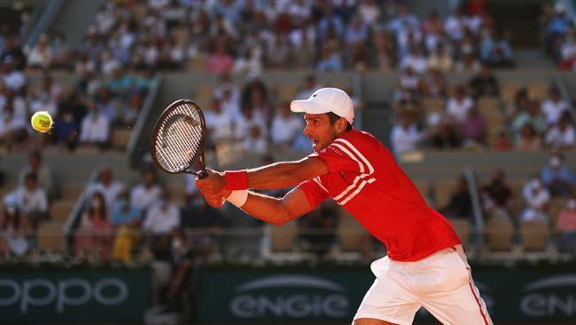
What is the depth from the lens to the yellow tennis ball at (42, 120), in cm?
652.7
